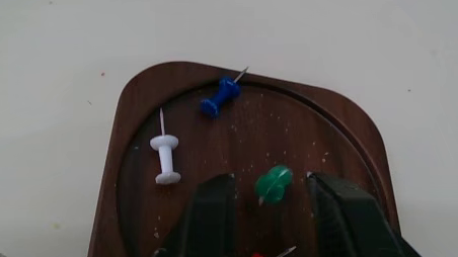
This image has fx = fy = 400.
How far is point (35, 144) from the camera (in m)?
0.12
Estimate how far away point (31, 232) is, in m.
0.11
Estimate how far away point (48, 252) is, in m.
0.11
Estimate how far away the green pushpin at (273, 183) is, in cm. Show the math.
Physical span ≈ 1.4 cm
Edges: (258, 199), (289, 169)
Span in the image = √((289 − 258)² + (199 − 169)²) = 43 px
Distance from the camera = focal length × physical span ÷ span in the image = 400 × 1.4 ÷ 43 = 13.0 cm
